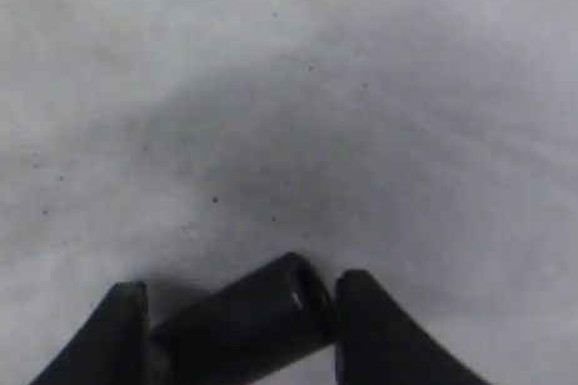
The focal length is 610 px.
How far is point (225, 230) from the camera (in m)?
0.115
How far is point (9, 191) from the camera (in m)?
0.109
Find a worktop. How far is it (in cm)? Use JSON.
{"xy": [205, 11], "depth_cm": 9.8}
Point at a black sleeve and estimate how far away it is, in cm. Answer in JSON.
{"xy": [232, 348], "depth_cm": 11.4}
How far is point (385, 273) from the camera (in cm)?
12.2
